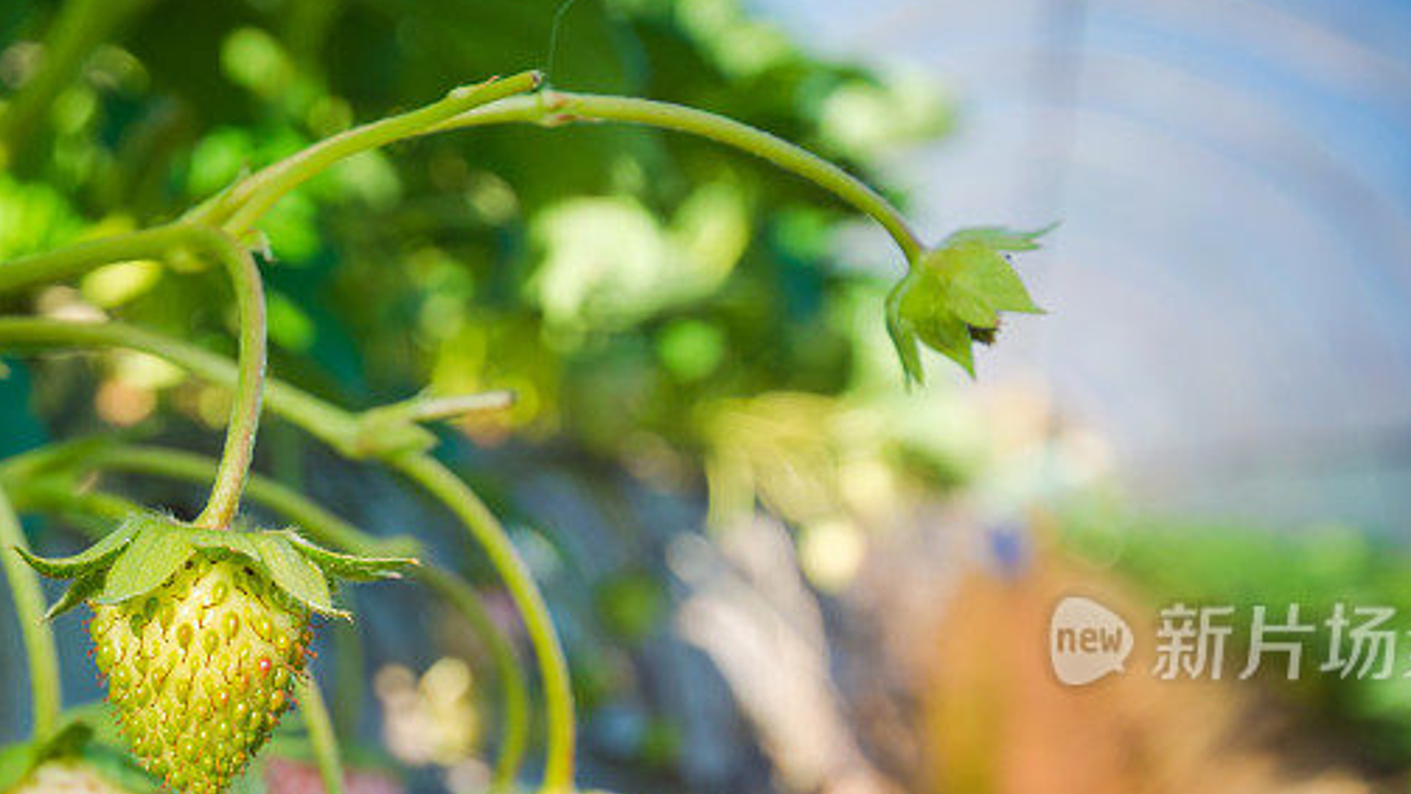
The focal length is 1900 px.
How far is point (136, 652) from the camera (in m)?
0.167
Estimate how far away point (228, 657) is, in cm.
16.5
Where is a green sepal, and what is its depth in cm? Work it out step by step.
Pixel: (180, 540)
Edge pixels: (21, 554), (416, 562)
Apparent size = √((416 - 21)² + (562 - 554)²) = 395 px
Actual size ≈ 3.4 cm
Distance = focal length × actual size / apparent size = 1900 × 3.4 / 395 = 16.4 cm
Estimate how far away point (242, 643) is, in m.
0.165
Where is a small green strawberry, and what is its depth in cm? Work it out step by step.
Pixel: (203, 635)
Edge pixels: (138, 758), (259, 531)
Apparent size = √((259 - 138)² + (758 - 531)²) = 257 px
Actual size ≈ 2.2 cm
Distance = focal length × actual size / apparent size = 1900 × 2.2 / 257 = 16.3 cm
